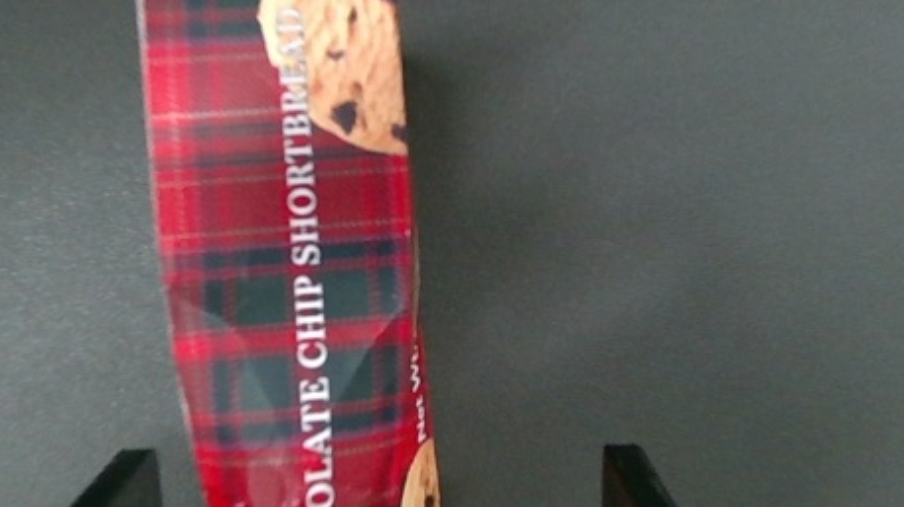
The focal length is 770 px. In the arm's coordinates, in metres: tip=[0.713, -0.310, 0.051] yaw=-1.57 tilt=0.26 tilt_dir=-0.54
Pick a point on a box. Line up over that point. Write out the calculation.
Box: at (289, 314)
Where the gripper would land: (375, 450)
Gap right in the picture ≈ -0.016 m
Gap up in the picture ≈ 0.033 m
Picture right, in the arm's axes = (cos(yaw), sin(yaw)) = (cos(-1.57), sin(-1.57)) = (0.001, -1.000)
Picture up, in the arm's axes = (-sin(yaw), cos(yaw)) = (1.000, 0.001)
Move = gap right * picture right + gap up * picture up = -0.016 * (0.001, -1.000) + 0.033 * (1.000, 0.001) = (0.033, 0.016) m
New position = tip + move = (0.713, -0.310) + (0.033, 0.016) = (0.746, -0.294) m
Distance to move = sqrt(0.033^2 + 0.016^2) = 0.037 m
Lined up already (within 0.02 m)? 0.037 >= 0.02, so no
